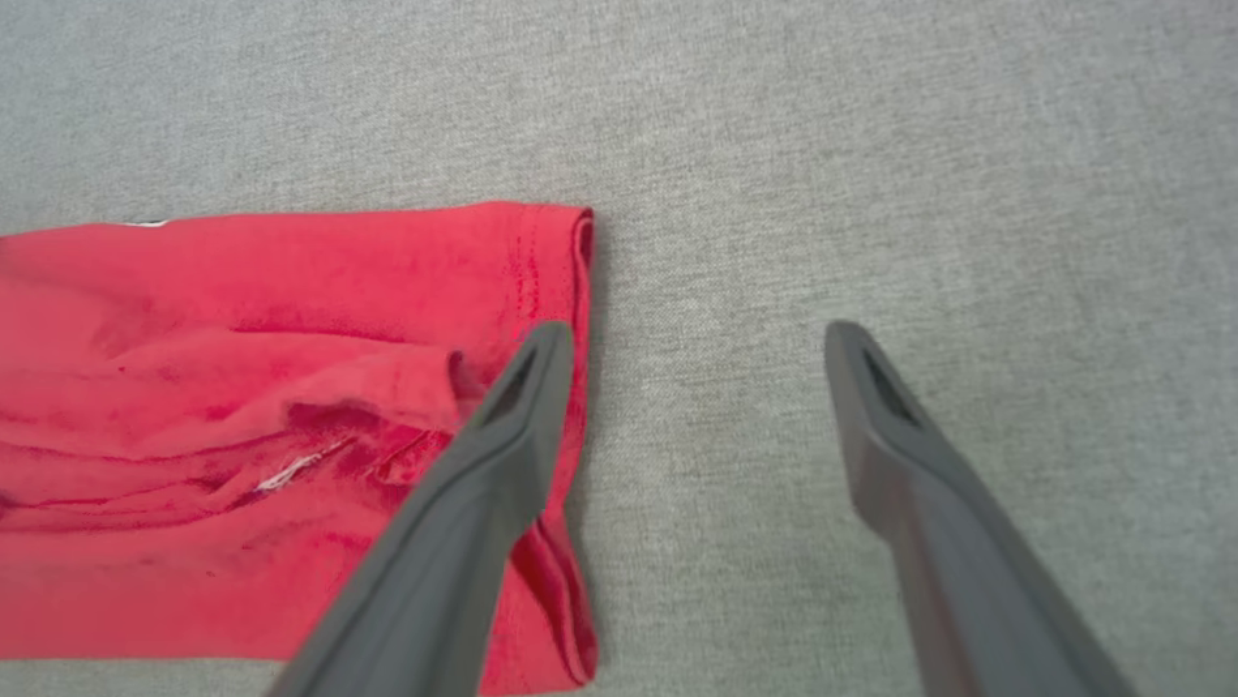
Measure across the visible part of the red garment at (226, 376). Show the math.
Real span ~ 13.5 cm
Endpoints: (226, 217), (226, 655)
Apparent span = 655 - 217 = 438 px
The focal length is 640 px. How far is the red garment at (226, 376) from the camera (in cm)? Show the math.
Distance = focal length * real span / apparent span = 640 * 13.5 / 438 = 19.7 cm
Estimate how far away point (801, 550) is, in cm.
15.6
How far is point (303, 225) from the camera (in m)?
0.195
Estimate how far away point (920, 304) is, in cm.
15.8
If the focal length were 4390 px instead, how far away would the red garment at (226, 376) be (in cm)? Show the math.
Distance = focal length * real span / apparent span = 4390 * 13.5 / 438 = 135.3 cm
